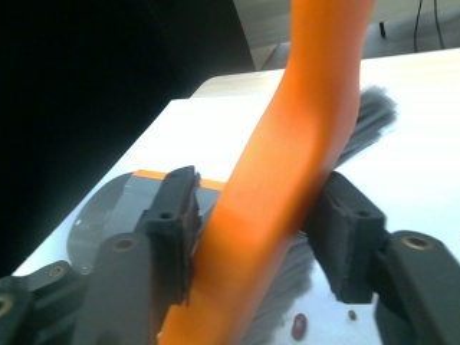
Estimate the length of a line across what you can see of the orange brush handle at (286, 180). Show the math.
Real size ~ 2.3 cm
Opposite edges: (238, 161), (317, 192)
Size in pixels = sqrt((317 - 238)**2 + (192 - 161)**2) = 85 px
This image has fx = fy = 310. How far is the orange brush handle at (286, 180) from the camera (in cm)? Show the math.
Depth = focal length * real size / size in pixels = 310 * 2.3 / 85 = 8.4 cm
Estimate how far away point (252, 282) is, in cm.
8.2
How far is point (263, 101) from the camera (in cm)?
42.8
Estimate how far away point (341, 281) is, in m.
0.077
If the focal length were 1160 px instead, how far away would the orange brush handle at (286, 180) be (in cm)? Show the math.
Depth = focal length * real size / size in pixels = 1160 * 2.3 / 85 = 31.4 cm
